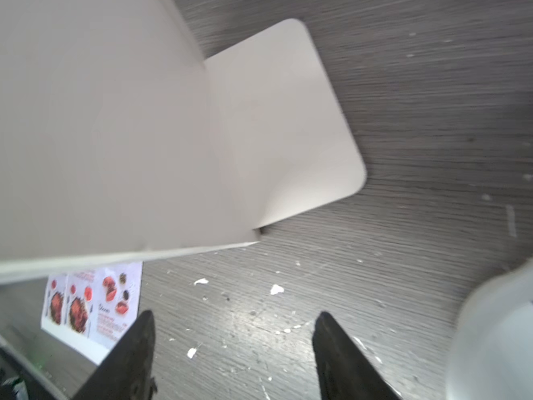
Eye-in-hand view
the curled DIM SUM INN menu near 92,299 offset left or right (centimetres; positive means right)	-18
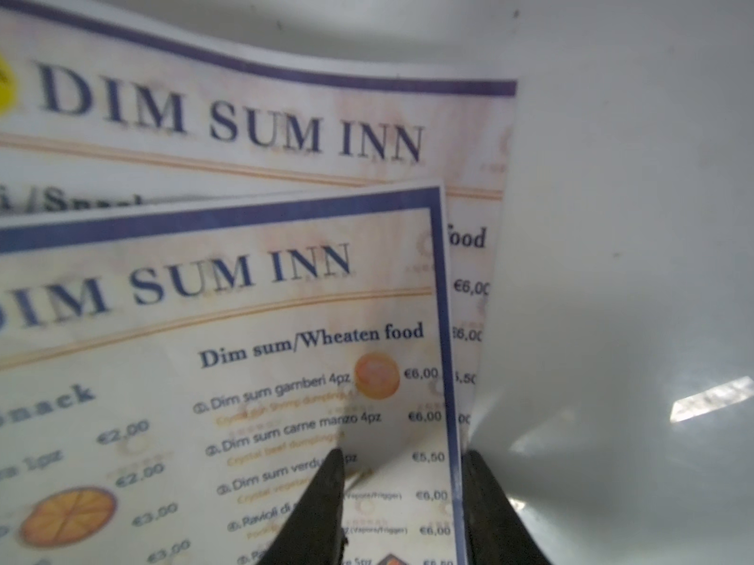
the DIM SUM INN menu near 221,338 offset left or right (centimetres; count right as positive)	-4
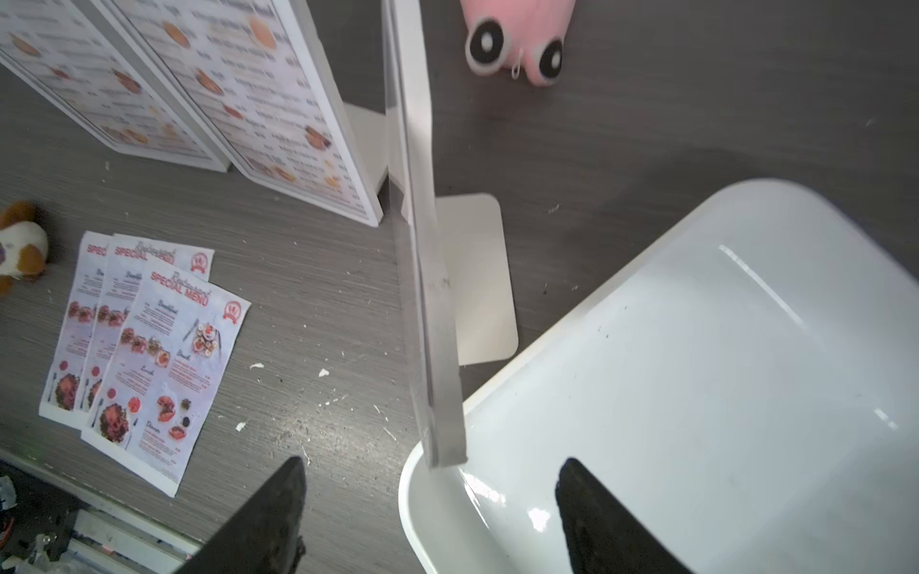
the pink plush toy offset left or right (centimetres; count right as positive)	6
